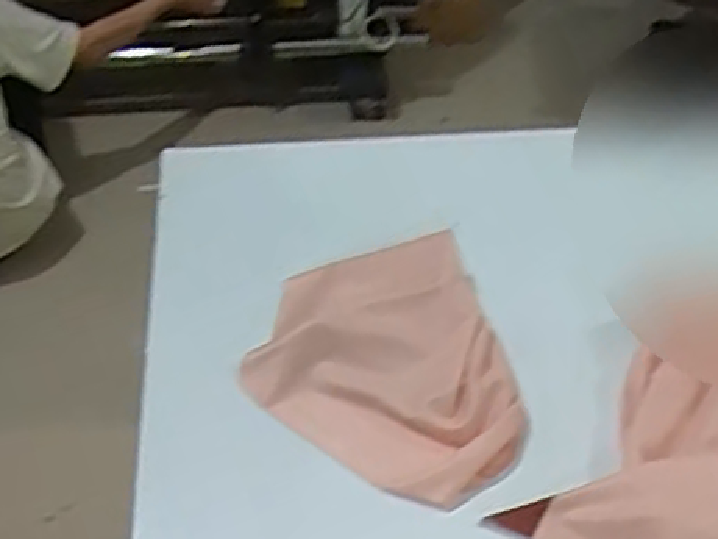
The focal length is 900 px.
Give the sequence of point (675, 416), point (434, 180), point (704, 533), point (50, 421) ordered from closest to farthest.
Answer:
point (704, 533)
point (675, 416)
point (434, 180)
point (50, 421)

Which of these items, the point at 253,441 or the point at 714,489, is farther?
the point at 253,441

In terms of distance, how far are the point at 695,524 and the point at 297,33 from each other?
1665 mm

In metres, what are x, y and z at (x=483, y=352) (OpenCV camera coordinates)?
(0.107, 0.072, 0.786)

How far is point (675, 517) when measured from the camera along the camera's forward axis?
0.680 metres

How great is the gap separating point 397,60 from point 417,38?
0.224ft

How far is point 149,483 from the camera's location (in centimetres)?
74.4

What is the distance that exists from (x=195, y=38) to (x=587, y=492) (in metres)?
1.723

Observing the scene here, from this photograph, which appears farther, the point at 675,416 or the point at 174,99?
the point at 174,99

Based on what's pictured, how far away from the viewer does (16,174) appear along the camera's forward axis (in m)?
1.892

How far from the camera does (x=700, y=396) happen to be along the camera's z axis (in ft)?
2.447

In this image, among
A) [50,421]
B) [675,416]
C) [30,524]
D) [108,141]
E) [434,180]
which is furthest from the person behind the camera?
[108,141]

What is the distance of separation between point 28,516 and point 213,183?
0.950 m

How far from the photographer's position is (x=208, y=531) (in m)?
0.723

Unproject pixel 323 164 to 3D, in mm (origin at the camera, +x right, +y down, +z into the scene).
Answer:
(-41, -122, 1048)

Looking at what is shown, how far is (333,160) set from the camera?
3.434 ft

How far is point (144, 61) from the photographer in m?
2.178

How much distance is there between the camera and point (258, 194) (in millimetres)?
1058

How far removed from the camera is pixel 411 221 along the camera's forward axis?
1.053 m

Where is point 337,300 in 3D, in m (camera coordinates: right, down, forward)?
(-0.020, 0.029, 0.828)

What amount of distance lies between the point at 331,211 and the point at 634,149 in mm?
346

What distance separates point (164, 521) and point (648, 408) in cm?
40.8

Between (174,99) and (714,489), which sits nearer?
(714,489)
